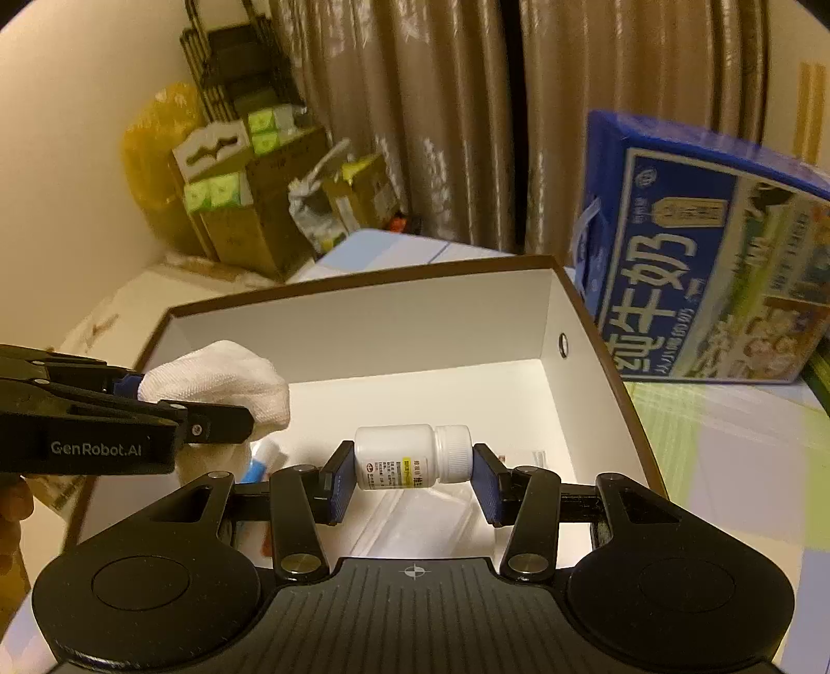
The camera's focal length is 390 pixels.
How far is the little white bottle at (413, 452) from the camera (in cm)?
14.2
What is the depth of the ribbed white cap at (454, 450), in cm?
14.4
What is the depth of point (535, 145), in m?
1.134
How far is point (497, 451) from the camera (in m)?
0.305
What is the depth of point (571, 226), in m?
1.294
